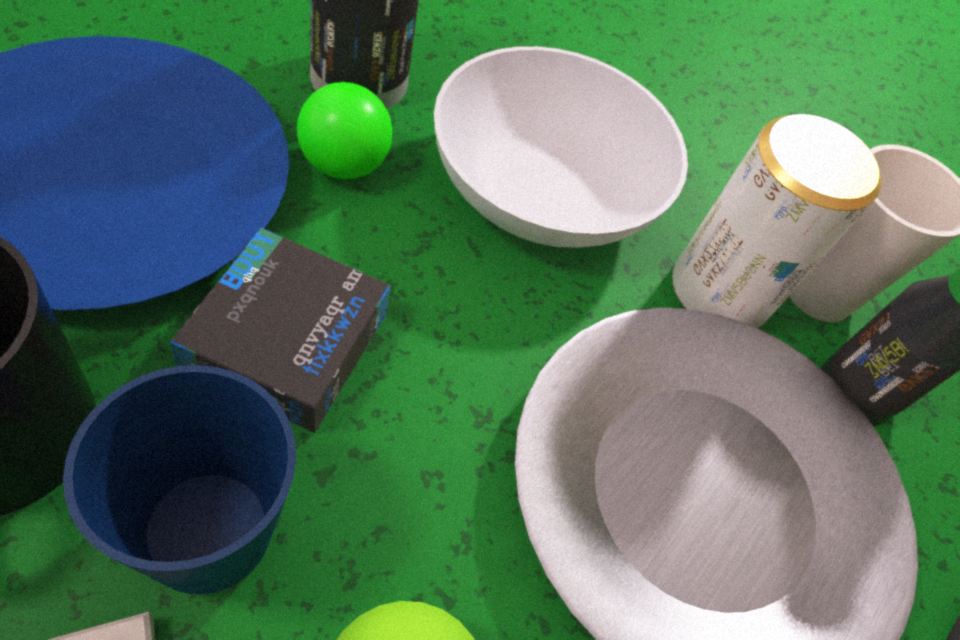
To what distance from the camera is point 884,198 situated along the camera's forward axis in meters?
0.47

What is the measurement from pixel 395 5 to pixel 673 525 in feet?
1.10

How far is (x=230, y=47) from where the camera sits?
0.53 m

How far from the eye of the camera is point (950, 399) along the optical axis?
47.6 cm

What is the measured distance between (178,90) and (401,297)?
19.9 centimetres

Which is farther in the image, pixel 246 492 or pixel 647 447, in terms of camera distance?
pixel 647 447

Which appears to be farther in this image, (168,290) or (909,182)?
(909,182)

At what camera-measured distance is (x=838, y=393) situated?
438 mm

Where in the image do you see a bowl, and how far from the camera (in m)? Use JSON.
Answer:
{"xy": [558, 146], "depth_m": 0.529}

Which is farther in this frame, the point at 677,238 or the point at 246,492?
the point at 677,238

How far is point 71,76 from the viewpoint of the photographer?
18.57 inches

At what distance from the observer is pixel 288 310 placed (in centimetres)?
39.1

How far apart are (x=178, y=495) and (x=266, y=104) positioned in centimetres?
24.6

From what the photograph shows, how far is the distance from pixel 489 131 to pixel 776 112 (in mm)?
246

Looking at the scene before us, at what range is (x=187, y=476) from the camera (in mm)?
357

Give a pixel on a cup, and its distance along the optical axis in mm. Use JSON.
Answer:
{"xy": [885, 235], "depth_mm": 418}

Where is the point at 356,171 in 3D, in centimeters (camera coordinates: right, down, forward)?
(-7.4, -8.9, 45.9)

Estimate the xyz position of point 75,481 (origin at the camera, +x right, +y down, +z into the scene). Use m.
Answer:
(-0.145, 0.058, 0.276)

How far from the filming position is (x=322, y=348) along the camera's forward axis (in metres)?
0.38
